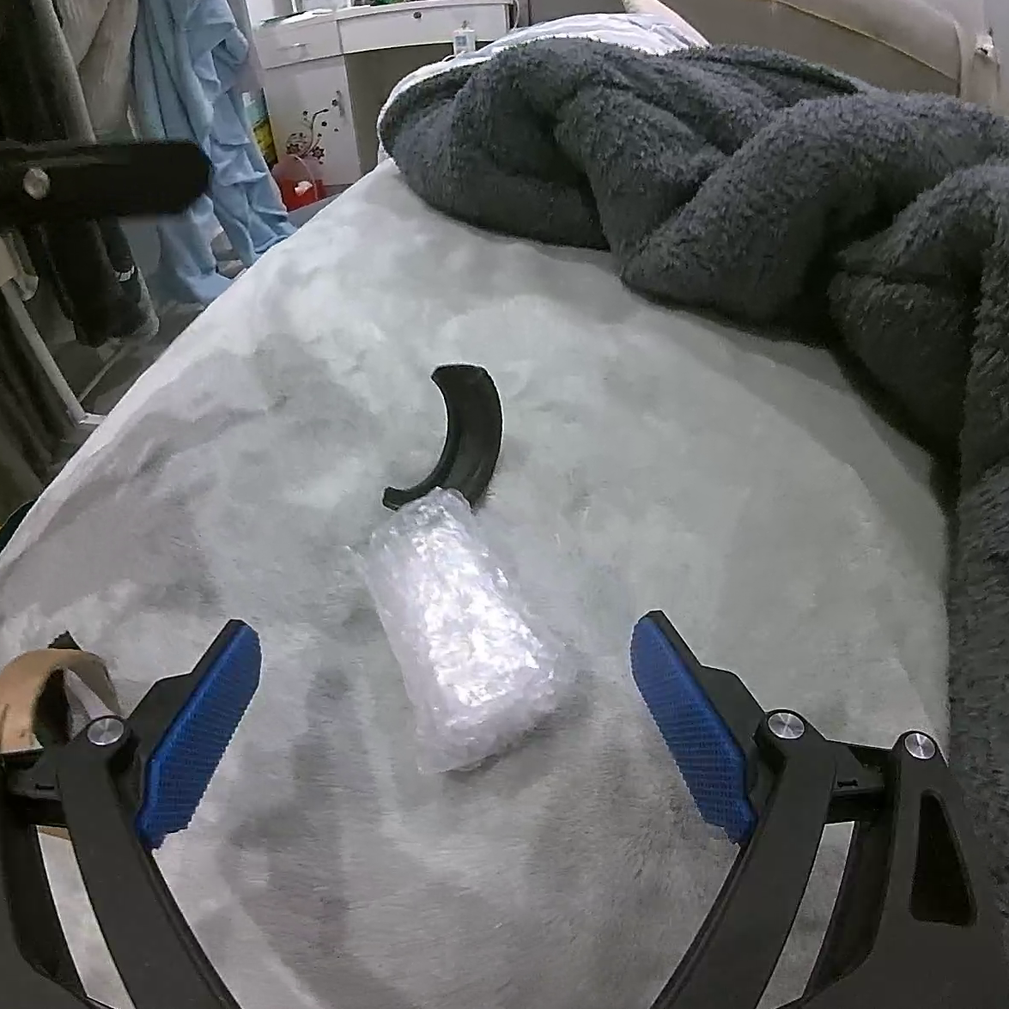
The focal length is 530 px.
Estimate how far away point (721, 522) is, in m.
0.158
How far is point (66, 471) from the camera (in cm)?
21.5
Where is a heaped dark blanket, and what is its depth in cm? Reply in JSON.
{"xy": [762, 187], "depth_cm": 17.8}
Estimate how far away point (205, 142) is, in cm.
85.7
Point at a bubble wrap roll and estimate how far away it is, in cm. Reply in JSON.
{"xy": [481, 676], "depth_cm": 10.9}
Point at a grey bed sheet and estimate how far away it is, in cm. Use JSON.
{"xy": [701, 471], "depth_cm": 17.3}
